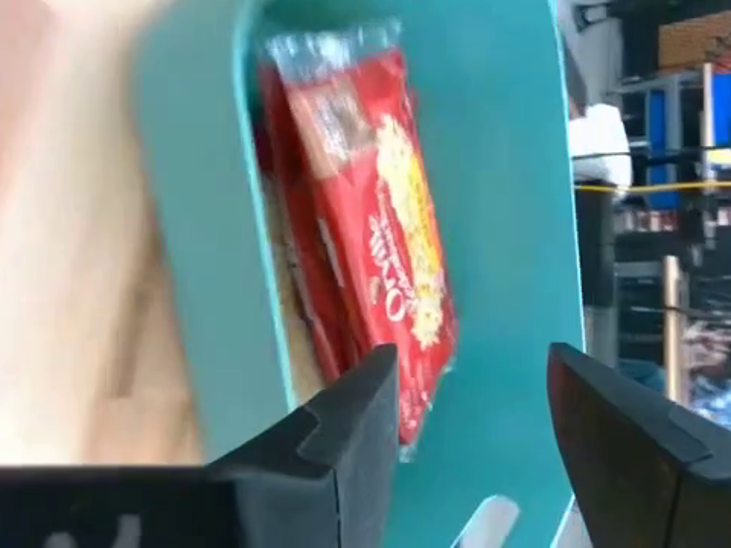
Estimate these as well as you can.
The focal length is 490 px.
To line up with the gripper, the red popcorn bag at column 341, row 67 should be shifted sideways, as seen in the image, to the right.
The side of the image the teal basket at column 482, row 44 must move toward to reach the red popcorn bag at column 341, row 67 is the left.
